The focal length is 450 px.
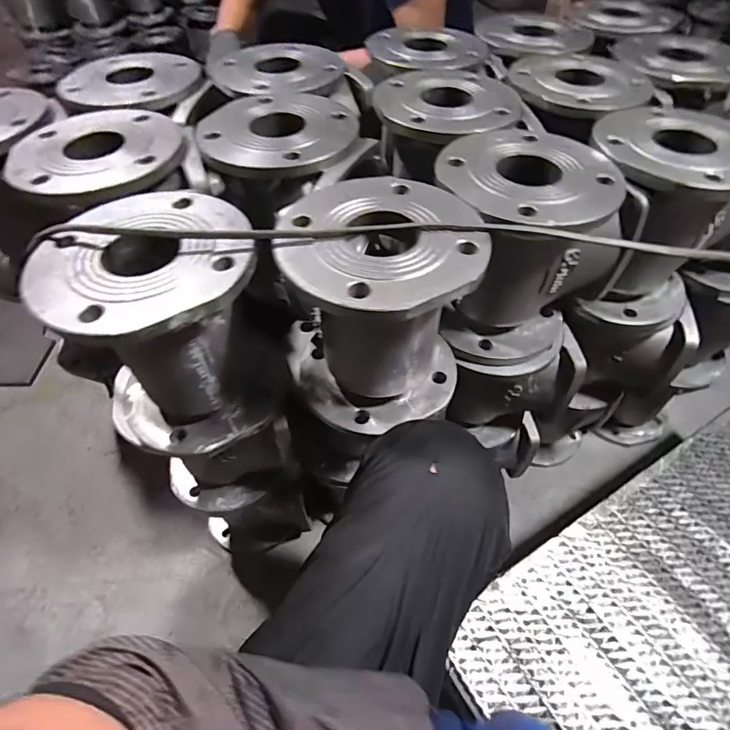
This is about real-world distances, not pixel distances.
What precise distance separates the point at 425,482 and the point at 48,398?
3.171 feet

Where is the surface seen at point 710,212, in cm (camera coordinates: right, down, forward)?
(38.6, -17.0, 50.5)

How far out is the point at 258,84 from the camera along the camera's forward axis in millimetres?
580

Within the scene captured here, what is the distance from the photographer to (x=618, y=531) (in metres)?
0.62

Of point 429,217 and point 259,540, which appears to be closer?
point 429,217

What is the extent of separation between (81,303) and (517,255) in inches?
15.44

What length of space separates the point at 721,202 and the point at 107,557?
1031 millimetres

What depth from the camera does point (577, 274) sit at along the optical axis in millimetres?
500

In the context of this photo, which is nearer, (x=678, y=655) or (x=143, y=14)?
(x=678, y=655)

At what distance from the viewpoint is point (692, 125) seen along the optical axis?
1.625ft

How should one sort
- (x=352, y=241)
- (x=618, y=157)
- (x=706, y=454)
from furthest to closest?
(x=706, y=454)
(x=618, y=157)
(x=352, y=241)

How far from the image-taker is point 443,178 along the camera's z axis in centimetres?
44.3

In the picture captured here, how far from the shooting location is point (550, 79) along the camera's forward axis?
601 millimetres

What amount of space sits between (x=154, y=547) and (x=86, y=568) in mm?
112

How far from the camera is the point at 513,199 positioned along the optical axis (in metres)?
0.42

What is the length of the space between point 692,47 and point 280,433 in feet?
2.60

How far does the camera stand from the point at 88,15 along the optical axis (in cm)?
151.8

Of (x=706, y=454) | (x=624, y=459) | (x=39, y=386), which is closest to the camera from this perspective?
(x=706, y=454)

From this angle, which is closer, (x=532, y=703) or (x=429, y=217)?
(x=429, y=217)

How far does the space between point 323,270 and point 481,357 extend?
259mm

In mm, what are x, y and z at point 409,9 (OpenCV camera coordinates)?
(89, -716, 910)

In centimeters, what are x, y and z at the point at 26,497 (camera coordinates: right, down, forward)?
(-64.4, 25.2, 86.0)

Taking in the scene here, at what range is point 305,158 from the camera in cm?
47.2
